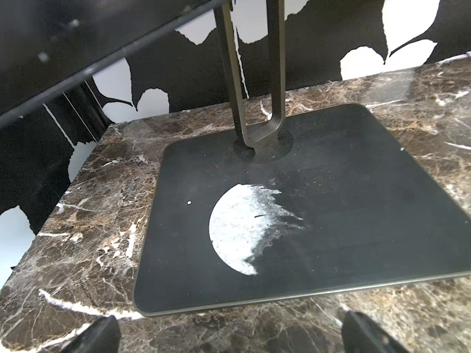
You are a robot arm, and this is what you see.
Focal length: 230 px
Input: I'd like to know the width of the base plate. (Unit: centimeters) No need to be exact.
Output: approx. 26 cm
